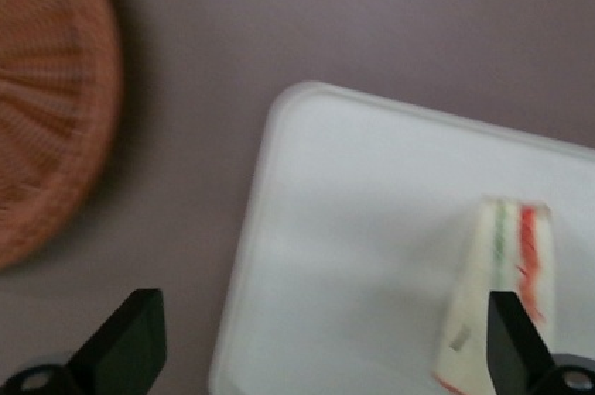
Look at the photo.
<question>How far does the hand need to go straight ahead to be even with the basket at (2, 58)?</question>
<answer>25.4 cm</answer>
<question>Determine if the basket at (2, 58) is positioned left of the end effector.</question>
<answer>Yes</answer>
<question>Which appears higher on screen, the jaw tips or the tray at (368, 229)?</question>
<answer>The tray at (368, 229)</answer>
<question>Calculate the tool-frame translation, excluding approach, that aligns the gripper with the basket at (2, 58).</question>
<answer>Left by 25.9 cm and up by 5.9 cm</answer>
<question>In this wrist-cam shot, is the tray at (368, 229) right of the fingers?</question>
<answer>Yes</answer>
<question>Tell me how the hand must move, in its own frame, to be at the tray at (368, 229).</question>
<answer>Right by 1.1 cm, down by 6.6 cm and forward by 23.3 cm</answer>
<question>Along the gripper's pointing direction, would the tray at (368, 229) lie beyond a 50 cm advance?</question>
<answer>No</answer>
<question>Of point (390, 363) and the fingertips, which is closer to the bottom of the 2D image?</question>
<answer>Point (390, 363)</answer>
